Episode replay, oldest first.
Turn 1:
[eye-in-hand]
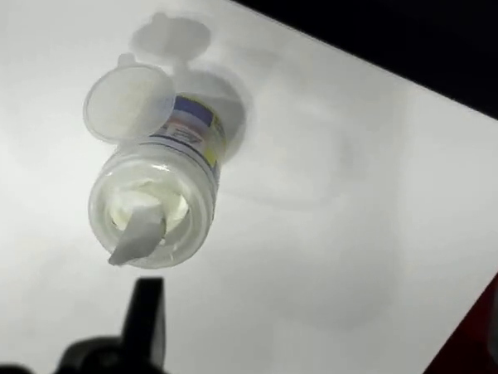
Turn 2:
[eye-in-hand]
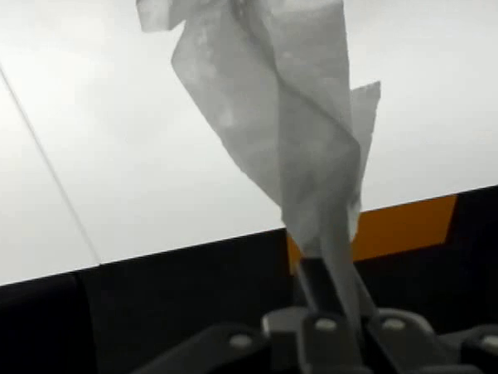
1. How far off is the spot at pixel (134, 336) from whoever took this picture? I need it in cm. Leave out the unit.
244.4
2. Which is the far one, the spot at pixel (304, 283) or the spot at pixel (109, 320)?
spot at pixel (109, 320)
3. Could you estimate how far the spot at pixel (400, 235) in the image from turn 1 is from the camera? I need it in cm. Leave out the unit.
76.8
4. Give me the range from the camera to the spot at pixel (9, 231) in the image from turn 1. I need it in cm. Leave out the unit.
76.8
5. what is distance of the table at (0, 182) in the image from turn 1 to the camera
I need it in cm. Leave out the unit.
74.2
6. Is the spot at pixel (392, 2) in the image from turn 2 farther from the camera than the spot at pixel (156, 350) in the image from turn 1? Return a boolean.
true
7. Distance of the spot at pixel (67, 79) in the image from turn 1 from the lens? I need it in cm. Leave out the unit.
69.4
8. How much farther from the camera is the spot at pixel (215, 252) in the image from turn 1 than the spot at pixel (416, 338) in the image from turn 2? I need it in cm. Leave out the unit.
65.7
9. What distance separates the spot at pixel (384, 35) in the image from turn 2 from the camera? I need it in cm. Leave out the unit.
68.6
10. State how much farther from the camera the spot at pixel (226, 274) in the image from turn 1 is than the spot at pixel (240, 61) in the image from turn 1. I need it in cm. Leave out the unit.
10.6
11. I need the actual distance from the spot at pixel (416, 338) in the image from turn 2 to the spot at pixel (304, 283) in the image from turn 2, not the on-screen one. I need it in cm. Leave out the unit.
3.5
